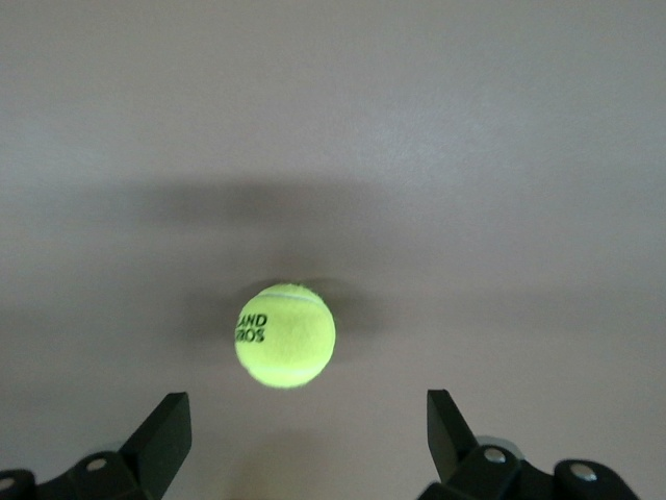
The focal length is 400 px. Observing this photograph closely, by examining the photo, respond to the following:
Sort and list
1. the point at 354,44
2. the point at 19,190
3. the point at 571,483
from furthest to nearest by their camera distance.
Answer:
the point at 19,190
the point at 354,44
the point at 571,483

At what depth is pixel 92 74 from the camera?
0.915 feet

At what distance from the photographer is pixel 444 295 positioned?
30.5cm

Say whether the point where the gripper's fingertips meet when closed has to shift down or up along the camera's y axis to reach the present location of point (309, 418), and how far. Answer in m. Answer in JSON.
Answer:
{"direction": "down", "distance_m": 0.075}

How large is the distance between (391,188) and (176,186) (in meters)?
0.16

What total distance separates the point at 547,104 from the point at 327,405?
27.7cm

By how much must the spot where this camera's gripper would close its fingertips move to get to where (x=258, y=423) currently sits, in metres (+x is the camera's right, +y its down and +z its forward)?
(-0.052, 0.080, 0.163)

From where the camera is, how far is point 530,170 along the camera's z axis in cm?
28.6

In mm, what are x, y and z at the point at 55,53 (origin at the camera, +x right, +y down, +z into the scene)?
(-194, -137, 277)

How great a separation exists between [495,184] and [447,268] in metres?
0.07

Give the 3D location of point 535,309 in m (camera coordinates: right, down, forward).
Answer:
(0.152, 0.044, 0.305)

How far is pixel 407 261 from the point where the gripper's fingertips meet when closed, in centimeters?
15.9

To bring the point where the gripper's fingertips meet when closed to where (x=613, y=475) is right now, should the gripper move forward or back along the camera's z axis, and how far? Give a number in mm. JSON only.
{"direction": "back", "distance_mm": 68}

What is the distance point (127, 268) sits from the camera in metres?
0.30

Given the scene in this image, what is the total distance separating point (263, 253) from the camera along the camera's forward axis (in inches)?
11.85

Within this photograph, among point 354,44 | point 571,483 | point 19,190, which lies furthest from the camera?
point 19,190

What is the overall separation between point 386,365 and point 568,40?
0.866ft

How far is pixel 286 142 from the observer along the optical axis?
285 millimetres

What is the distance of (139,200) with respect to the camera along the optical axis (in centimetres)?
29.5

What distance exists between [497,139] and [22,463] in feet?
1.51

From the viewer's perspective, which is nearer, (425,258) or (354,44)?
(354,44)

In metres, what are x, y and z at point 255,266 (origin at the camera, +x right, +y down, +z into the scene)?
(-0.060, 0.011, 0.303)

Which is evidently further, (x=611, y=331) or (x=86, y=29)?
(x=611, y=331)

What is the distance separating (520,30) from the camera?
0.27 m

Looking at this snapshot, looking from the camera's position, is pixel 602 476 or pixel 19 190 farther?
pixel 19 190

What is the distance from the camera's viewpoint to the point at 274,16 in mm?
270

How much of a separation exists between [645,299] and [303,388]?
271mm
